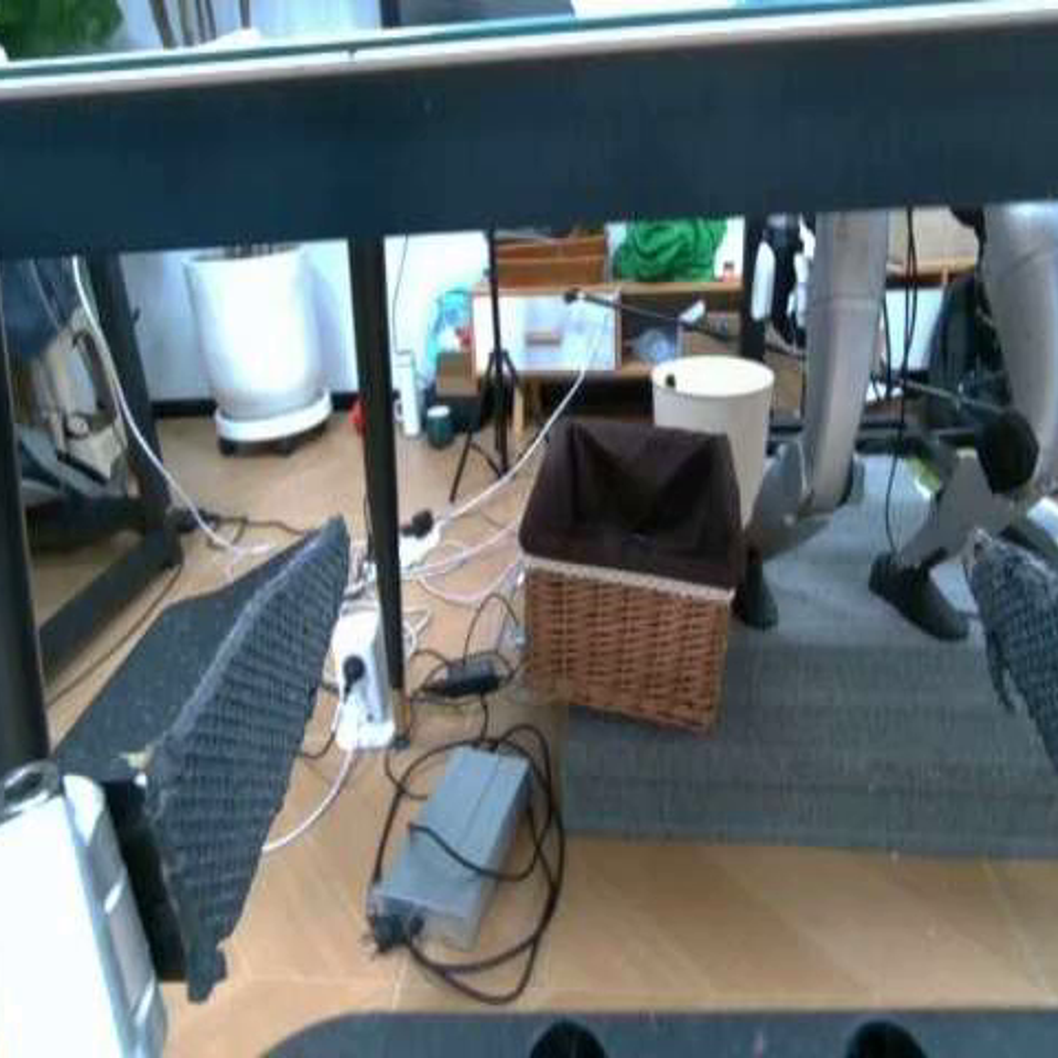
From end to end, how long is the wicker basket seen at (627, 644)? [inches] 11.2 in
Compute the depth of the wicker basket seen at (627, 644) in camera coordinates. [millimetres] 1043 mm
